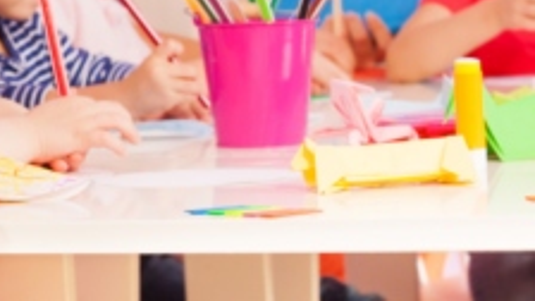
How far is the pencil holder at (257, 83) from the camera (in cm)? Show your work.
Opposite edges: (256, 19), (256, 147)
True size across the view: about 9.2 cm
Size in pixels = 147 - 19 = 128 px
Focal length: about 3310 px
Depth = focal length * true size / size in pixels = 3310 * 9.2 / 128 = 237.9 cm
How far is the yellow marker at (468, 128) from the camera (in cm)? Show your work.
Opposite edges: (468, 57), (476, 182)
True size across the view: about 8.5 cm
Size in pixels = sqrt((476 - 468)^2 + (182 - 57)^2) = 125 px
Depth = focal length * true size / size in pixels = 3310 * 8.5 / 125 = 225.1 cm
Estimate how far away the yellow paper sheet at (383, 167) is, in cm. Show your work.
Opposite edges: (292, 166), (472, 161)
True size across the view: about 11.7 cm
Size in pixels = sqrt((472 - 292)^2 + (166 - 161)^2) = 180 px
Depth = focal length * true size / size in pixels = 3310 * 11.7 / 180 = 215.2 cm
